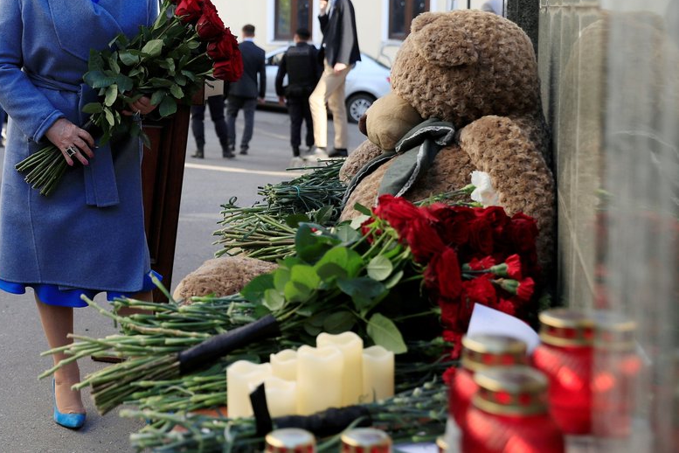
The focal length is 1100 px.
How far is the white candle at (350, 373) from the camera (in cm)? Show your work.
Endpoints: (339, 333), (343, 405)
Actual size ≈ 14.3 cm
Apparent size = sqrt((343 - 339)^2 + (405 - 333)^2) = 72 px
Depth = focal length * actual size / apparent size = 1100 * 14.3 / 72 = 218.5 cm
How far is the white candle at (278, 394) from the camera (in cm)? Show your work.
Endpoints: (273, 375), (273, 417)
Actual size ≈ 7.9 cm
Apparent size = 417 - 375 = 42 px
Depth = focal length * actual size / apparent size = 1100 * 7.9 / 42 = 206.9 cm
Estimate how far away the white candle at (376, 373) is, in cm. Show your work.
Endpoints: (377, 345), (376, 401)
Actual size ≈ 11.2 cm
Apparent size = sqrt((377 - 376)^2 + (401 - 345)^2) = 56 px
Depth = focal length * actual size / apparent size = 1100 * 11.2 / 56 = 220.0 cm
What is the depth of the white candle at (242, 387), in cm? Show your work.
Endpoints: (243, 360), (243, 417)
Actual size ≈ 11.1 cm
Apparent size = 417 - 360 = 57 px
Depth = focal length * actual size / apparent size = 1100 * 11.1 / 57 = 214.2 cm
